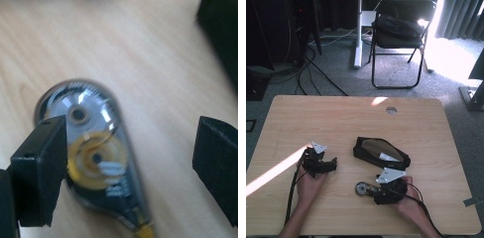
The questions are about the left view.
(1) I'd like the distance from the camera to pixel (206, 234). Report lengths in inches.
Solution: 4.8 inches or so.
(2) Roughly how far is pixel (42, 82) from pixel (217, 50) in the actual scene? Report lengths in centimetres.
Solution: I'd say 13.1 centimetres.
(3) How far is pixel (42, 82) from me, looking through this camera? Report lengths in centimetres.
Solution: The depth is 15.8 centimetres.
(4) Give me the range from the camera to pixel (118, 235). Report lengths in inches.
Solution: Approximately 4.6 inches.
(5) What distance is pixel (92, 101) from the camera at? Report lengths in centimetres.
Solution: I'd estimate 13.7 centimetres.
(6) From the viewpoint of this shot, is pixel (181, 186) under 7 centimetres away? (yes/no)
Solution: no
